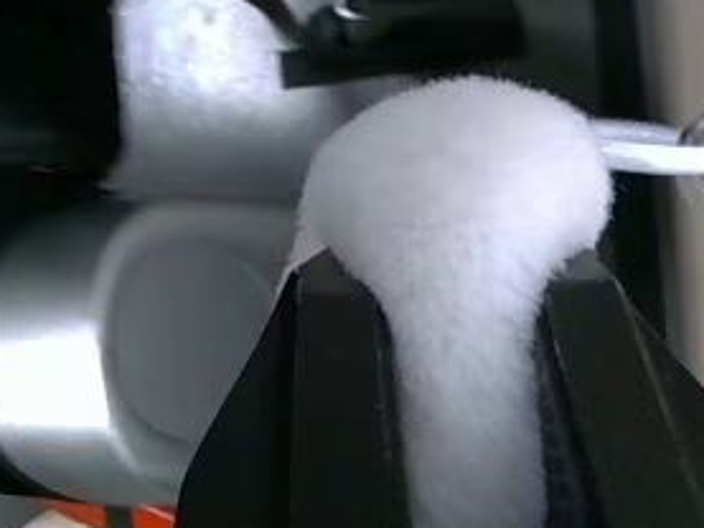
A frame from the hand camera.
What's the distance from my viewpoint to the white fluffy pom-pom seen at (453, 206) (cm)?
8.0 cm

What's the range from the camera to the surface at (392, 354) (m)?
0.076 m

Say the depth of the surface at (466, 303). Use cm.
7.6 cm

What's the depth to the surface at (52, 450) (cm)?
26.0 cm

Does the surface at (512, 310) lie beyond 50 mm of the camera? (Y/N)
Y

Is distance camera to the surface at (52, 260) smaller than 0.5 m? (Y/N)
Y

